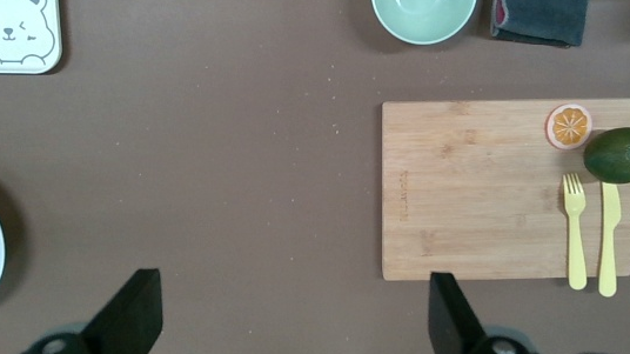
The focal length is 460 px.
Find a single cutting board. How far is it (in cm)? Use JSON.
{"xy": [480, 186], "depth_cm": 58.2}
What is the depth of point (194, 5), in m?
0.57
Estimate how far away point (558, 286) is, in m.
0.61
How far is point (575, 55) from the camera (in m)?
0.57
